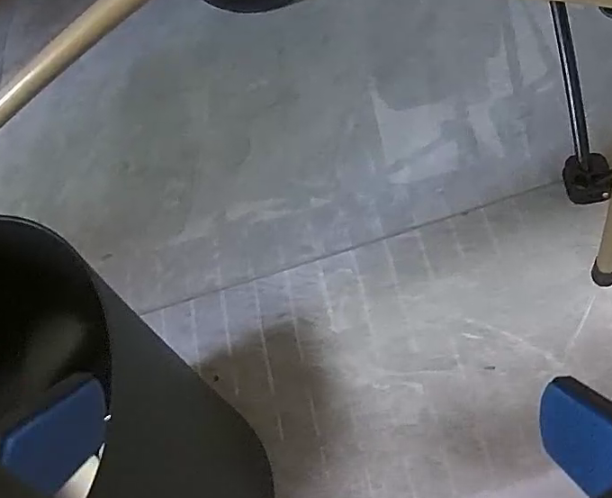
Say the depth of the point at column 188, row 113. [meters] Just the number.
0.721
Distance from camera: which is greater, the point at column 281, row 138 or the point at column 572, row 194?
point at column 281, row 138
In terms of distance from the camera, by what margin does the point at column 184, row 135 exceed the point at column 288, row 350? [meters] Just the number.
0.143
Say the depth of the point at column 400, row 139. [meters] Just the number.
0.640
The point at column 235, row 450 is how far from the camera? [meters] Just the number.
0.430
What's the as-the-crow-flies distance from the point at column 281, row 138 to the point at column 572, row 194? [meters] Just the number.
0.293
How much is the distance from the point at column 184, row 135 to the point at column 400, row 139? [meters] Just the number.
0.232
